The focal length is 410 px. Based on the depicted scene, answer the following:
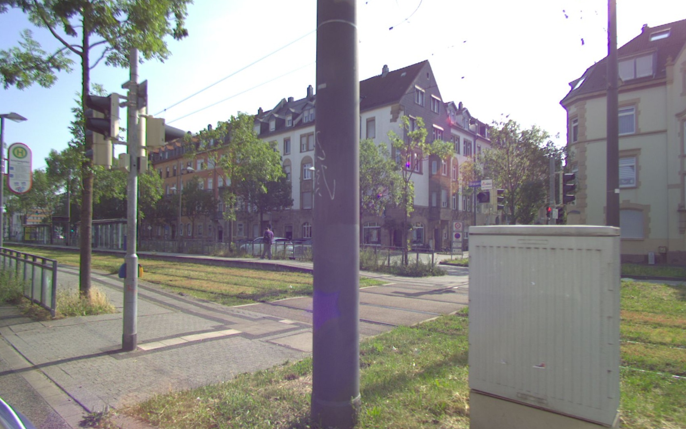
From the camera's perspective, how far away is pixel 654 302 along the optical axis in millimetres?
9193

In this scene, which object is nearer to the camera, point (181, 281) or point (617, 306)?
point (617, 306)

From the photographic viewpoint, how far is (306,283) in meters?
12.9

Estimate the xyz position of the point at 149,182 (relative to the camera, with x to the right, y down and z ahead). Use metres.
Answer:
(-15.67, -2.49, 32.93)

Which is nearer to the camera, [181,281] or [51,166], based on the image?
[181,281]

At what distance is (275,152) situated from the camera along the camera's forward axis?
79.1 ft

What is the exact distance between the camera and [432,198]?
4531 cm

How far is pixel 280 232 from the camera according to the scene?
173 feet

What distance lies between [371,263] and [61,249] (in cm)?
3858

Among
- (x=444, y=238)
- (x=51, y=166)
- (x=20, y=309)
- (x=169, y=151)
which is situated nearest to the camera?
(x=20, y=309)

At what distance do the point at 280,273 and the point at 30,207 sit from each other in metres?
57.7

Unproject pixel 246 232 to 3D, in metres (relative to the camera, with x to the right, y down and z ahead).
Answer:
(-13.74, 2.56, 57.71)

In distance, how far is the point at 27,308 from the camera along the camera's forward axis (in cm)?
757

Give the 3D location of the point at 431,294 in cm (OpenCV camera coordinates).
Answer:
(239, 210, 1088)

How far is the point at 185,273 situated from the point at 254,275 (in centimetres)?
331

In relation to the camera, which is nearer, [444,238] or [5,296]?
[5,296]

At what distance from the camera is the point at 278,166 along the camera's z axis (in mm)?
24207

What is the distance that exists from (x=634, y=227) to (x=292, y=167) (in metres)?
50.8

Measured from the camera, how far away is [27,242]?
2225 inches

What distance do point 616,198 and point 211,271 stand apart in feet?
50.1

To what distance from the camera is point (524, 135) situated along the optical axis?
2392cm

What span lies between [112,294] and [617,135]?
14.1 metres

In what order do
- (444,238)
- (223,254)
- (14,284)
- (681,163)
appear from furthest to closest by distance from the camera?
(444,238) → (681,163) → (223,254) → (14,284)
